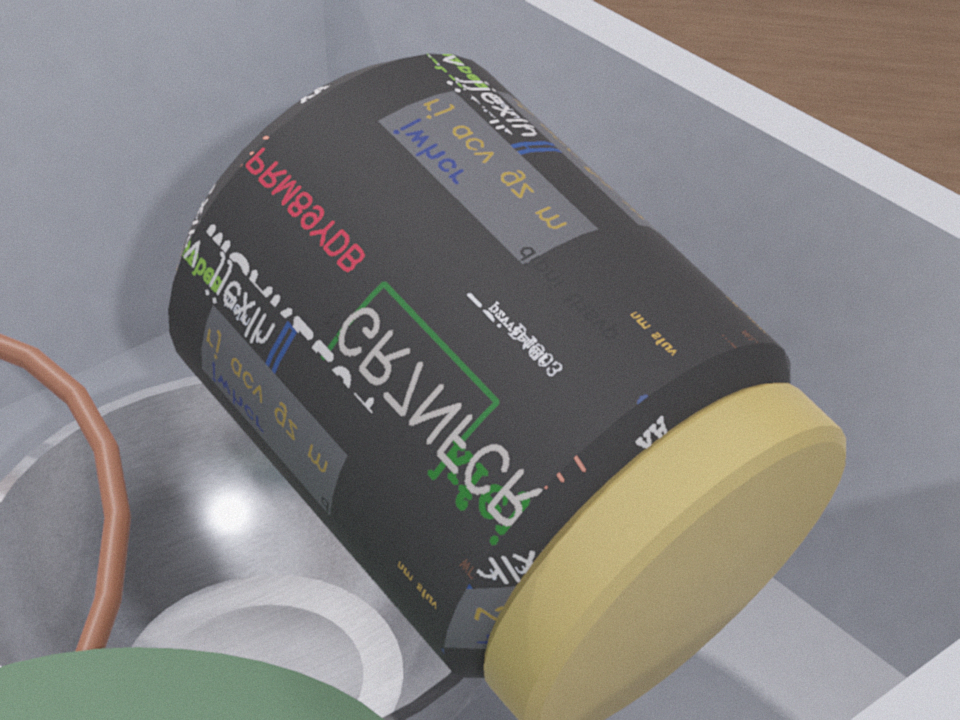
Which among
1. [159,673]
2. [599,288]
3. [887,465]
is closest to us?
[599,288]

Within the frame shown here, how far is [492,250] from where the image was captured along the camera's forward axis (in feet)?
1.04

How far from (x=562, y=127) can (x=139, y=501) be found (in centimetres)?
13.3

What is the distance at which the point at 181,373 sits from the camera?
504 mm

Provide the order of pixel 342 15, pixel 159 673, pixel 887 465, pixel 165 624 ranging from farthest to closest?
1. pixel 342 15
2. pixel 165 624
3. pixel 887 465
4. pixel 159 673

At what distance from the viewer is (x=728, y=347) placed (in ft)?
1.03

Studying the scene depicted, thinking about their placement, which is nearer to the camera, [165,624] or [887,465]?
[887,465]

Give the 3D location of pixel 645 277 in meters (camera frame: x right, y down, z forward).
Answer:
(0.029, -0.014, 0.320)

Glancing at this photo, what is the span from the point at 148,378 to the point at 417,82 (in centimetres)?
19.0

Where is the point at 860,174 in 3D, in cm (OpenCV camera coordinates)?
(7.6, -3.7, 36.7)

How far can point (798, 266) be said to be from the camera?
0.39m

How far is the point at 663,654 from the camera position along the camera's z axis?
346mm

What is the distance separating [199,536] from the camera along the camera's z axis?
0.43 metres

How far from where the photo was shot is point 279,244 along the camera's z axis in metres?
0.33

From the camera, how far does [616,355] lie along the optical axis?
0.31 m

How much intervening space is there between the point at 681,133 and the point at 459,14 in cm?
7.7

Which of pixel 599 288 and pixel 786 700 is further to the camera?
pixel 786 700

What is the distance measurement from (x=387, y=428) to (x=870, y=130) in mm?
1908

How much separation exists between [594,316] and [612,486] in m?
0.03

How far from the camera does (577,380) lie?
11.97 inches

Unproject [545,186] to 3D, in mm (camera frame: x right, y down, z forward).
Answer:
(12, -31, 330)

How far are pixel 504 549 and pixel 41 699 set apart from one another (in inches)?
3.61

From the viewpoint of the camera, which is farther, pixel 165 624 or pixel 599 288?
pixel 165 624
